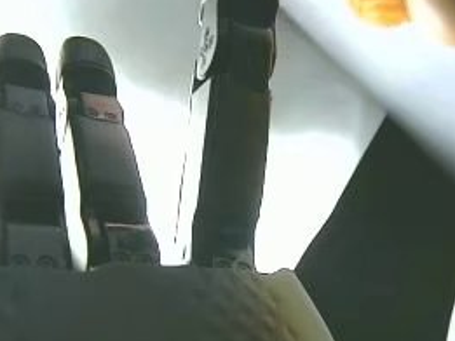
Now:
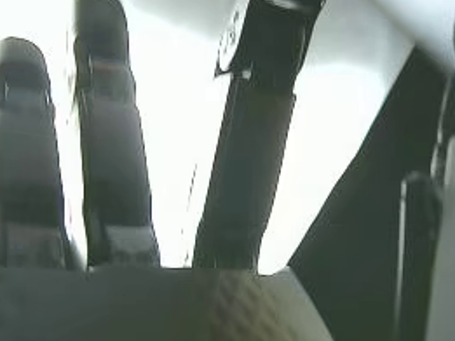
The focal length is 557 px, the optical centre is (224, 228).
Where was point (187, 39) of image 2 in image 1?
[177, 109]
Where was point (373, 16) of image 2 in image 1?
[348, 88]
